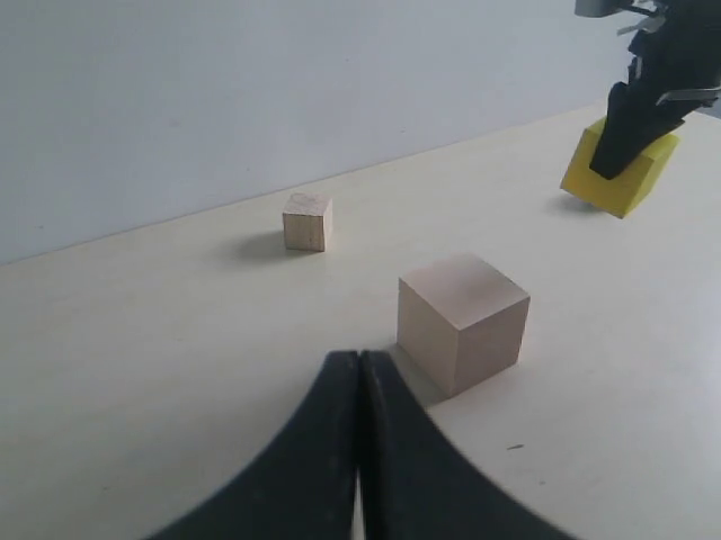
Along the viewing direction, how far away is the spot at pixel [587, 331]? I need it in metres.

It's roughly 0.537 m from the lens.

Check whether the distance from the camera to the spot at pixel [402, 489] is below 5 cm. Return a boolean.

False

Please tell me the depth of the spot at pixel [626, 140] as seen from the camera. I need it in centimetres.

It's roughly 40.4 cm from the lens.

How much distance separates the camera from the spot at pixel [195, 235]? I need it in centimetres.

69.3 cm or so.

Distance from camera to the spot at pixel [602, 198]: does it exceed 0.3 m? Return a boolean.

True

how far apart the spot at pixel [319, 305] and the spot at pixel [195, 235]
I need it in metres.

Straight line: 0.213 m.

